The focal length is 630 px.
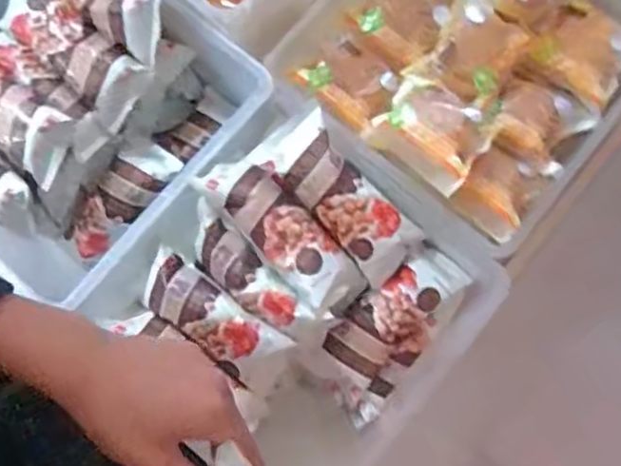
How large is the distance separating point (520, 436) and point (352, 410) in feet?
2.849

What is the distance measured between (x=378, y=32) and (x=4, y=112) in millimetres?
359

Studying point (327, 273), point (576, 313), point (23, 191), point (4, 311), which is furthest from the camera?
point (576, 313)

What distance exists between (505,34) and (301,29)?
198mm

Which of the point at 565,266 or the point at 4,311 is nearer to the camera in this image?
the point at 4,311

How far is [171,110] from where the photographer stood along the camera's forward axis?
27.27 inches

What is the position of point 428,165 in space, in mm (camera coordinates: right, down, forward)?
(107, -61, 565)

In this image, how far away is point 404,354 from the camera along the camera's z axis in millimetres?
592

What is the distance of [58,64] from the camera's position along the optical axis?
613mm

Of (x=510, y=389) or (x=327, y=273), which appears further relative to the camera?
(x=510, y=389)

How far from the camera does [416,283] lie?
0.575 metres

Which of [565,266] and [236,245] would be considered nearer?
[236,245]

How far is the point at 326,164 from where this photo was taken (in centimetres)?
54.3

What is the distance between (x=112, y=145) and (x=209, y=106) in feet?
0.358

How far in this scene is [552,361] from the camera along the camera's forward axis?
132.2cm

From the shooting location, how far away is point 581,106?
1.905 ft

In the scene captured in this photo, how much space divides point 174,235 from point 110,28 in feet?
0.675

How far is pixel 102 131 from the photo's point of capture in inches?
24.68

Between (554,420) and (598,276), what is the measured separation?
1.046 ft

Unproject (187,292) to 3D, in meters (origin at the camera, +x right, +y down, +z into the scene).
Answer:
(-0.110, 0.053, 0.568)

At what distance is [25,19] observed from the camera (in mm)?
615

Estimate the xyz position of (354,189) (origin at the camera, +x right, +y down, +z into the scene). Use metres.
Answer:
(0.039, -0.038, 0.553)

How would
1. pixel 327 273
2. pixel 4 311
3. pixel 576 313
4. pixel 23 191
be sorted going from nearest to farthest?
pixel 4 311 → pixel 327 273 → pixel 23 191 → pixel 576 313
